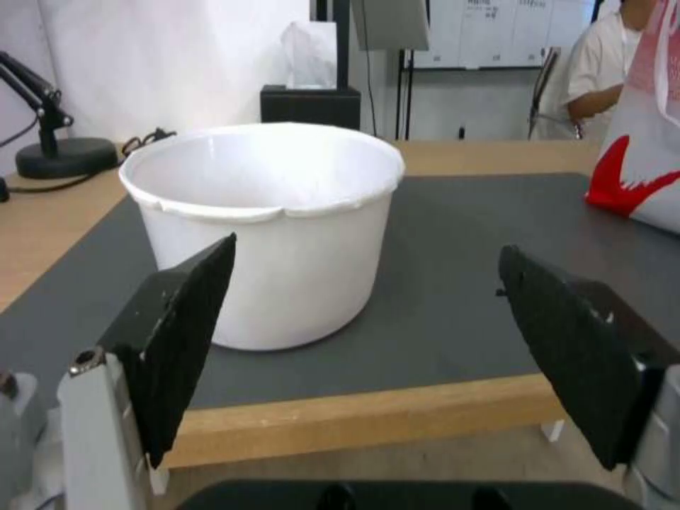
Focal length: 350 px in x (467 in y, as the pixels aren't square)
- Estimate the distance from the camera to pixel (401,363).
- 25.4 centimeters or so.
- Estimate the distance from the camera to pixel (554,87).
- 196.5 centimeters or so.
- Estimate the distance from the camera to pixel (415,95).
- 293.7 centimeters or so.
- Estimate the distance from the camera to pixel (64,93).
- 72.0 centimeters or so.
